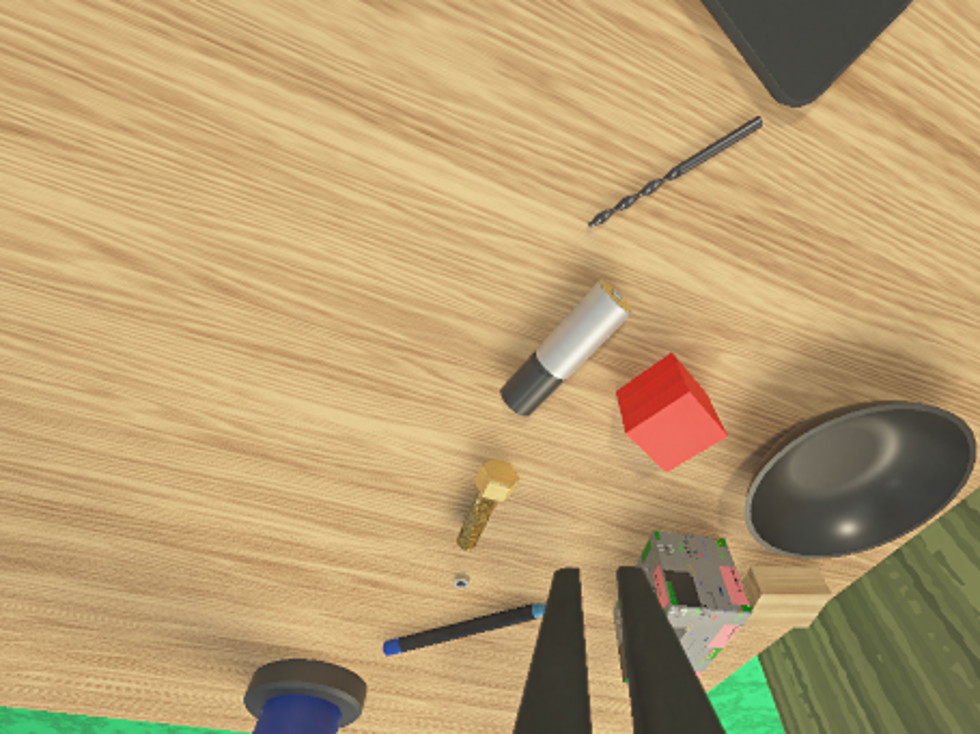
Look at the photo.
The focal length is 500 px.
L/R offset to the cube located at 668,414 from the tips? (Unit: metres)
right 0.038 metres

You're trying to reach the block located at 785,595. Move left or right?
right

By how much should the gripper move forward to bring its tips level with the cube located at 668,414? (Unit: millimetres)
93 millimetres

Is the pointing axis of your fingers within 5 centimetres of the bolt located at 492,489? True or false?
false

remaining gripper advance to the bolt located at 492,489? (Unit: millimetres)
104 millimetres

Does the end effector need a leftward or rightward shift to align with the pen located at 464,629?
left

